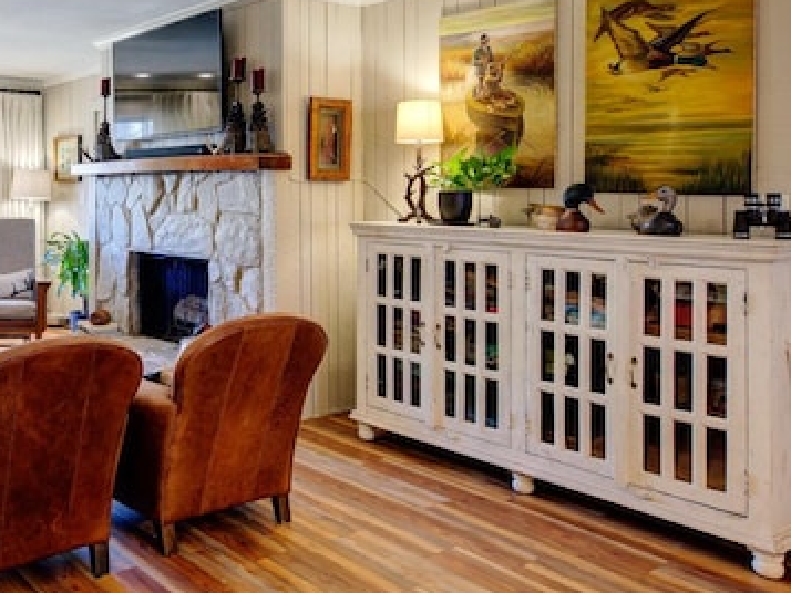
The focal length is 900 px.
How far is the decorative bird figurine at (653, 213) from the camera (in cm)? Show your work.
Opposite edges: (629, 222), (682, 222)
Actual span ≈ 20.3 cm
Span in the image = 682 - 629 = 53 px
Distance = focal length * actual span / span in the image = 900 * 20.3 / 53 = 344.7 cm
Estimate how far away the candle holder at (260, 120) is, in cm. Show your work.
Opposite edges: (255, 94), (265, 153)
Actual span ≈ 32.1 cm
Span in the image = sqrt((265 - 255)^2 + (153 - 94)^2) = 60 px
Distance = focal length * actual span / span in the image = 900 * 32.1 / 60 = 481.5 cm
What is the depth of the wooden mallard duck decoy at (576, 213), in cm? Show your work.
Opposite edges: (579, 182), (579, 232)
Actual span ≈ 21.3 cm
Span in the image = 232 - 182 = 50 px
Distance = focal length * actual span / span in the image = 900 * 21.3 / 50 = 383.4 cm
